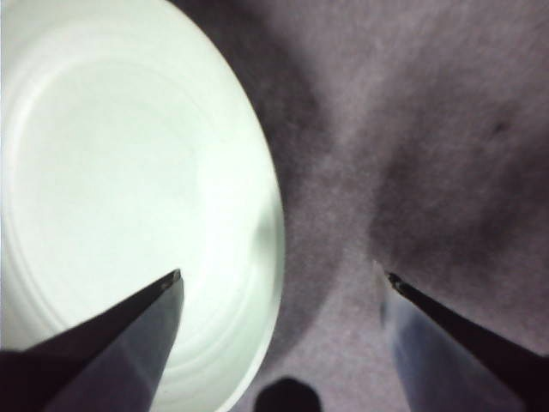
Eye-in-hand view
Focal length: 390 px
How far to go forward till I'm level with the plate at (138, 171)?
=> The gripper's remaining advance to be level with the plate at (138, 171) is 5.1cm.
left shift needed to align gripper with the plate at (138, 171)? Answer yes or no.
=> Yes
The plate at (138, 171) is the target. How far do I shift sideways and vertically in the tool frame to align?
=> The in-plane displacement from the gripper axis to the plate at (138, 171) amounts to 6.3cm left and 2.4cm up.
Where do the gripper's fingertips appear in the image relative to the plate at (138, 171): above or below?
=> In the image, the gripper's fingertips are below the plate at (138, 171).
